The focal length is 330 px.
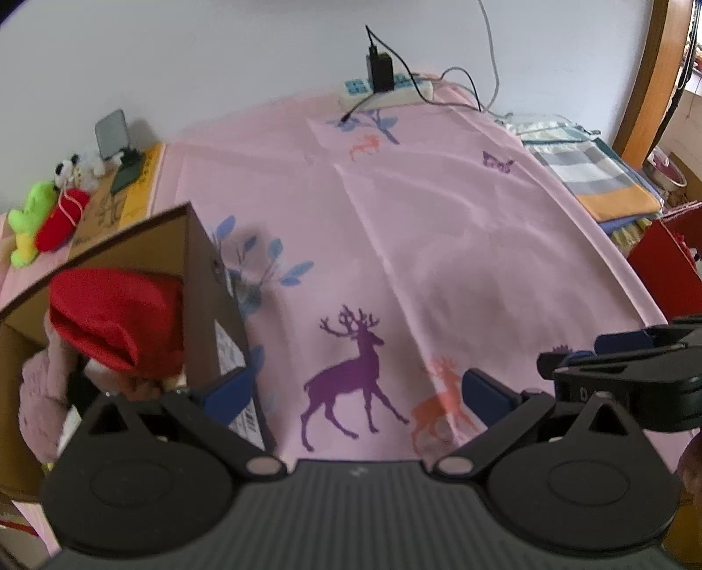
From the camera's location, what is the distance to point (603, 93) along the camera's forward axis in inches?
27.77

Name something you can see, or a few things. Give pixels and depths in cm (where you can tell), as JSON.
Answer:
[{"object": "pink plush", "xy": [44, 386]}, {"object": "brown cardboard box", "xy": [206, 281], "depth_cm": 22.8}, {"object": "panda toy", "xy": [70, 169]}, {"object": "power strip", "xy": [399, 94], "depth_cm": 48.3}, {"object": "phone stand", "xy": [116, 140], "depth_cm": 41.6}, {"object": "red plush", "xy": [62, 219]}]

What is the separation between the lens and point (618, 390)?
0.093 metres

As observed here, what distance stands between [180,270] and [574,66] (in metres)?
1.061

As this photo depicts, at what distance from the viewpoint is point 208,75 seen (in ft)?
1.495

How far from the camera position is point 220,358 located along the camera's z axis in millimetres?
203

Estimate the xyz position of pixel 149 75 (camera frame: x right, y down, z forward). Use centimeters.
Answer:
(-38.1, -39.2, 40.3)

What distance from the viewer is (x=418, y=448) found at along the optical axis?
222 mm

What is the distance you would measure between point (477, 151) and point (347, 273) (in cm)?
27.3

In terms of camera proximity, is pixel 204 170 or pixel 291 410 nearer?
pixel 291 410

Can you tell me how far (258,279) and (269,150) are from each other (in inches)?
9.60

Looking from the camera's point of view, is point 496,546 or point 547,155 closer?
point 496,546

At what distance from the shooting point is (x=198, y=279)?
20.9cm

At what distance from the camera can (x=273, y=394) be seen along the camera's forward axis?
254mm

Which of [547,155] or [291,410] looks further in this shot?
[547,155]

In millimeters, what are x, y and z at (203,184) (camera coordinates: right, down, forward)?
(-230, -157, 425)

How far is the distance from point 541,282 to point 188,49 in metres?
0.647

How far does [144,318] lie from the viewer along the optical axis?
21.7 centimetres
